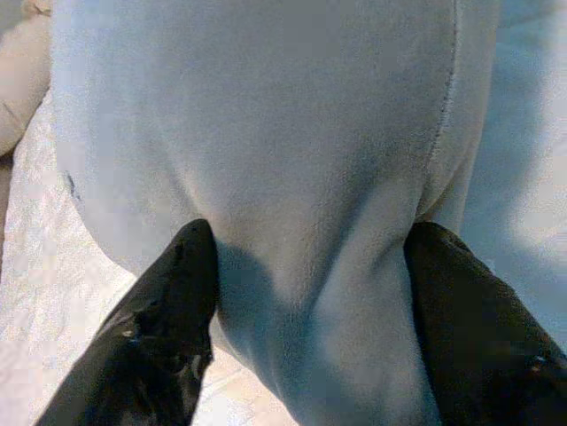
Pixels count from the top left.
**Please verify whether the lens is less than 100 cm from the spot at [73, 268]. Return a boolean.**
True

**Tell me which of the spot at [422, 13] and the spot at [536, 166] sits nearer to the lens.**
The spot at [422, 13]

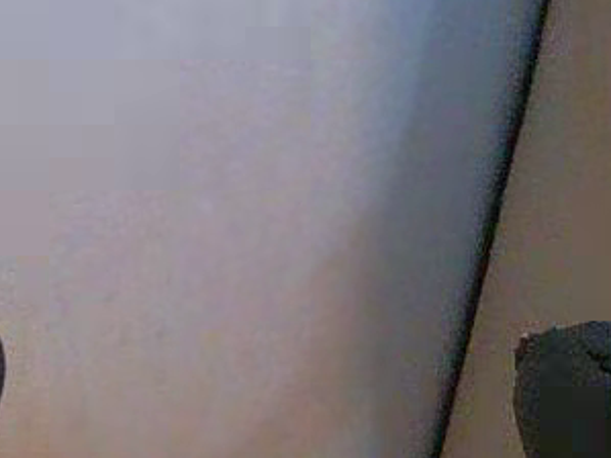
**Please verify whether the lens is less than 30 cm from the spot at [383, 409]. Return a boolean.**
False

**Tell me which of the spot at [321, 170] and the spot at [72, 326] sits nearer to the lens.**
The spot at [72, 326]

